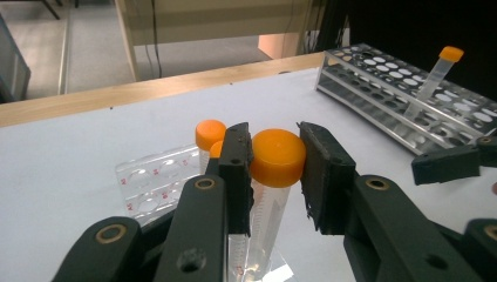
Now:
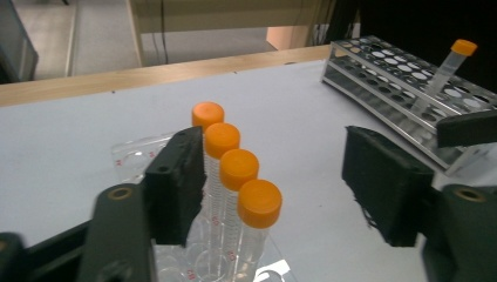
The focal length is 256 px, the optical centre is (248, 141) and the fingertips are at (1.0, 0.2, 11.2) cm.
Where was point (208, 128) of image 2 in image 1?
[212, 146]
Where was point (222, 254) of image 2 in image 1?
[230, 267]
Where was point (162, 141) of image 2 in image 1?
[164, 158]
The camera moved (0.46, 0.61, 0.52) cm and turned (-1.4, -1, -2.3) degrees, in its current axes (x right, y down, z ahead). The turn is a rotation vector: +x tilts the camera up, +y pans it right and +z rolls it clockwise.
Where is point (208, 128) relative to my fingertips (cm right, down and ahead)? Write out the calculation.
In image 1: (212, 146)
Lens distortion: small
Corrected for the turn = (212, 146) rotated by (1.4, 1, 2.3) degrees = (217, 138)
Shift in y = 138 - 128 = 10 px
Pixels from centre = 138 - 141 = -3 px
Depth = (focal length * move down - pixels from centre * move ahead) / shift = (256 * 0.61 - (-3) * 0.52) / 10 = (156.16 - (-1.56)) / 10 = 157.72 / 10 = 15.8 cm
Right of the camera = (x - centre x) * depth / focal length = (208 - 248) * 15.8 / 256 = -2.5 cm
Down from the camera = (y - centre y) * depth / focal length = (128 - 141) * 15.8 / 256 = -0.8 cm
From the fingertips = (right, down, depth) - fingertips = (-2.5, -0.8, 15.8) - (1.0, 0.2, 11.2) = (-3.5, -1.0, 4.6) cm
Is that point where the fingertips would close? no
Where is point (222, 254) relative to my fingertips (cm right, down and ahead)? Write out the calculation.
In image 1: (230, 267)
Lens distortion: small
Corrected for the turn = (230, 267) rotated by (1.4, 1, 2.3) degrees = (230, 258)
Shift in x = 230 - 222 = 8 px, too small to triangulate
Depth by eye ~ 14.9 cm
Right of the camera = (x - centre x) * depth / focal length = (222 - 248) * 14.9 / 256 = -1.5 cm
Down from the camera = (y - centre y) * depth / focal length = (254 - 141) * 14.9 / 256 = 6.6 cm
From the fingertips = (right, down, depth) - fingertips = (-1.5, 6.6, 14.9) - (1.0, 0.2, 11.2) = (-2.5, 6.4, 3.7) cm
Is that point where the fingertips would close? no
